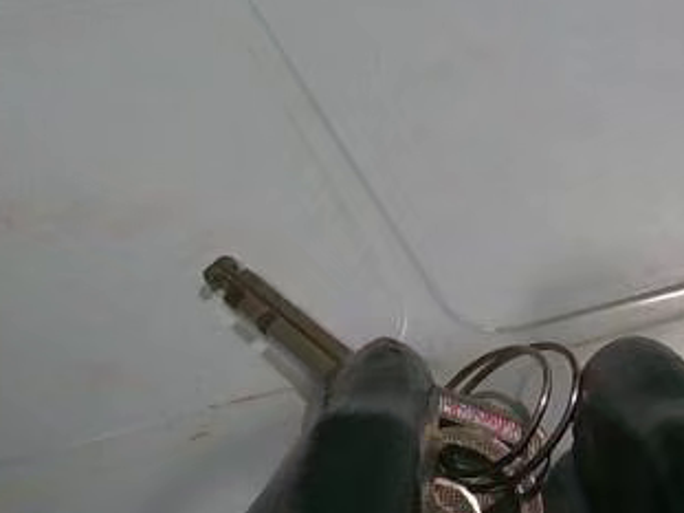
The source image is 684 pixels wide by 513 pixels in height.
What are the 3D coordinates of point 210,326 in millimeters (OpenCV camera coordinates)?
(-19, 10, 131)

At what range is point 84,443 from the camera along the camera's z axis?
0.393 ft

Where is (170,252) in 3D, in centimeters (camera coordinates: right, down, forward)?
(-2.7, 0.0, 14.3)

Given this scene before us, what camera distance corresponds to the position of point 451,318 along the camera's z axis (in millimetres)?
126

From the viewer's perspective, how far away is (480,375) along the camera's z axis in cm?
12.1

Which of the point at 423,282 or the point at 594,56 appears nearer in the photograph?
the point at 423,282

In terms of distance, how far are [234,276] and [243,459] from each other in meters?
0.032

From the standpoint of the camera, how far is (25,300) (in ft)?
0.459

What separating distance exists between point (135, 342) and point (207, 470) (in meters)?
0.026

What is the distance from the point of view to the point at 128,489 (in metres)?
0.114

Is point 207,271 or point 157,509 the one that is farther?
point 207,271

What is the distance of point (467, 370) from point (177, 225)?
5.5 centimetres

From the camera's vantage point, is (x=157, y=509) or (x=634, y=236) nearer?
(x=157, y=509)

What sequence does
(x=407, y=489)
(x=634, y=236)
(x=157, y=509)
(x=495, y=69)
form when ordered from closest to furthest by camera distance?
(x=407, y=489) → (x=157, y=509) → (x=634, y=236) → (x=495, y=69)

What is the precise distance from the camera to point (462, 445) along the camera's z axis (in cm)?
11.3

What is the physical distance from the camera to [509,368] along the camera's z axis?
4.81 inches

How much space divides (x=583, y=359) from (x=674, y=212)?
0.107 ft

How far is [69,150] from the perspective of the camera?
6.47 inches

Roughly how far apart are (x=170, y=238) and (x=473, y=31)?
74 millimetres

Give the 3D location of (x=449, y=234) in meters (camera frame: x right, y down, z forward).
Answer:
(0.017, -0.003, 0.139)

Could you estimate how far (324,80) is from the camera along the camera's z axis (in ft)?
0.561

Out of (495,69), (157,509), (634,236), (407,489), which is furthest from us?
(495,69)
